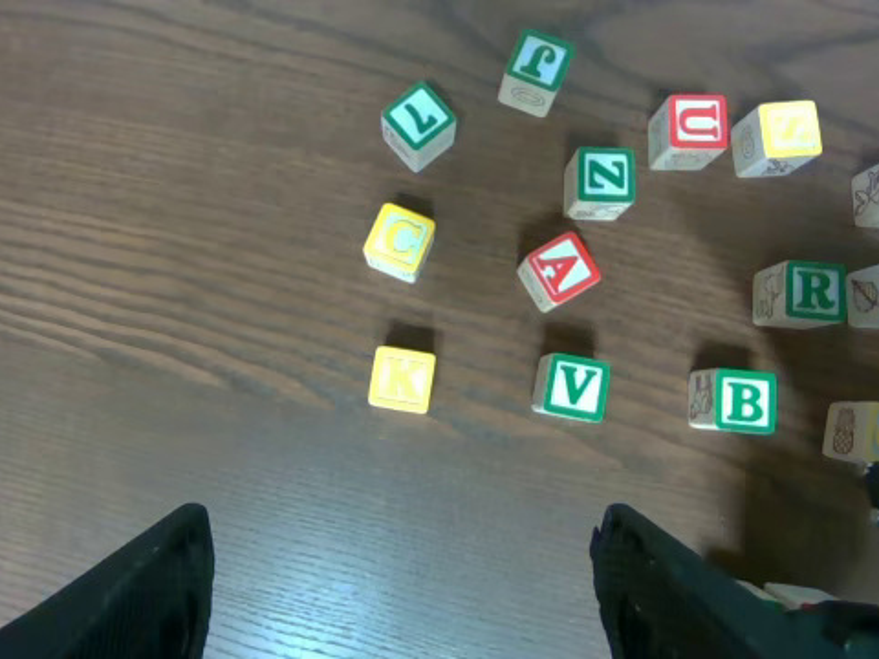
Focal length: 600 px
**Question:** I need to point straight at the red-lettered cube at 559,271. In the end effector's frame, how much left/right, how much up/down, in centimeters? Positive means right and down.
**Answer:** [8.2, 3.5]

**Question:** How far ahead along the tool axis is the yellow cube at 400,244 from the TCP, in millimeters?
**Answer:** 225

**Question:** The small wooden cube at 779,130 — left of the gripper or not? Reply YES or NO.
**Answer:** NO

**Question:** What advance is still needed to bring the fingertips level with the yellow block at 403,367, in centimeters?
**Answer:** 19.0

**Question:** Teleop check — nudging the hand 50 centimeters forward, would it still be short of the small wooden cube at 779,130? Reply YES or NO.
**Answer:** NO

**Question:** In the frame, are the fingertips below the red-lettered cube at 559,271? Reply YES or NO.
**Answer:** YES

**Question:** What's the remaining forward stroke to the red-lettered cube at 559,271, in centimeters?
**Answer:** 21.5

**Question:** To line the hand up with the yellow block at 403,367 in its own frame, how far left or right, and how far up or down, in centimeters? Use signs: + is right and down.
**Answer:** [0.3, 7.6]

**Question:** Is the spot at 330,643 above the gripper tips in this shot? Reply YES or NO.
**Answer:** NO

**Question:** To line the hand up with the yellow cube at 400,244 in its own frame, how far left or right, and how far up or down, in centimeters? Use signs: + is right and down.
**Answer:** [0.1, 2.4]

